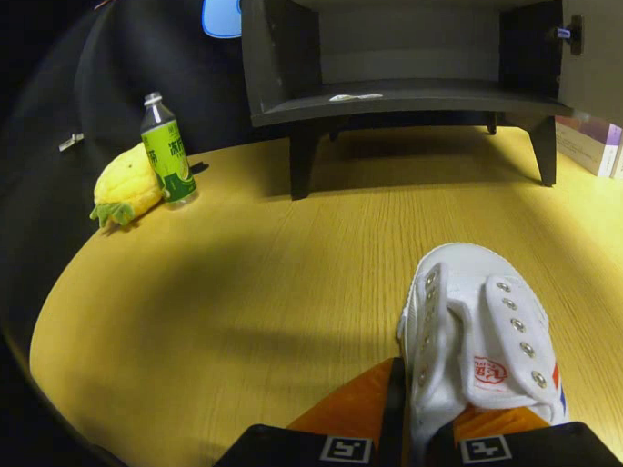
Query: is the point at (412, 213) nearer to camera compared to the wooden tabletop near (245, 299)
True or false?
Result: False
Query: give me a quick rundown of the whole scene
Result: A gripper with orange pads is at a white shoe on a light wood-grain table. Behind it is a dark grey cabinet on legs with its door open, and a green-labelled bottle stands next to a yellow plush-looking item on the left. There's a box at the right edge and dark material behind the table on the left.
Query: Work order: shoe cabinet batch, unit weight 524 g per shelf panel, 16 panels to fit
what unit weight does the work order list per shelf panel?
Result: 524 g
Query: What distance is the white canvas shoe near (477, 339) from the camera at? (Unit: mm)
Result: The image puts the white canvas shoe near (477, 339) at a depth of 105 mm.
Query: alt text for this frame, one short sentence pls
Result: A gripper at a white lace-up style shoe on a wood-grain table, with an open grey cabinet behind.
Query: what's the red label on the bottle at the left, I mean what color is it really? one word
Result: Green
